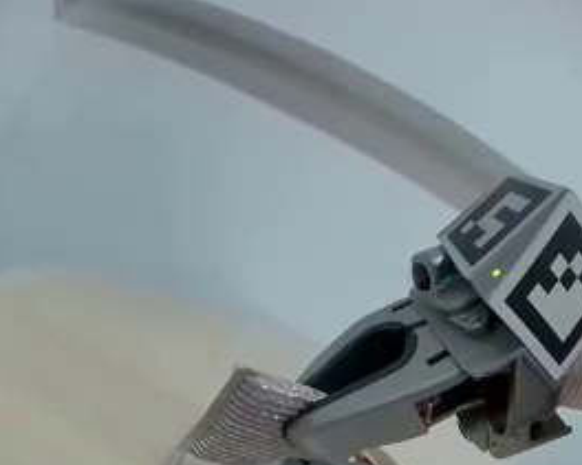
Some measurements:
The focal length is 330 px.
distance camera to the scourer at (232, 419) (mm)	165
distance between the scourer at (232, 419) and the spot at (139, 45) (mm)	1299
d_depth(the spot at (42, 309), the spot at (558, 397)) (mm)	187
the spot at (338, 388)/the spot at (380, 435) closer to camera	spot at (380, 435)
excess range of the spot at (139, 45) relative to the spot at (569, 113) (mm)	236
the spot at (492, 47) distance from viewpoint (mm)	878
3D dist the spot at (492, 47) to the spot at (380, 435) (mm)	1147
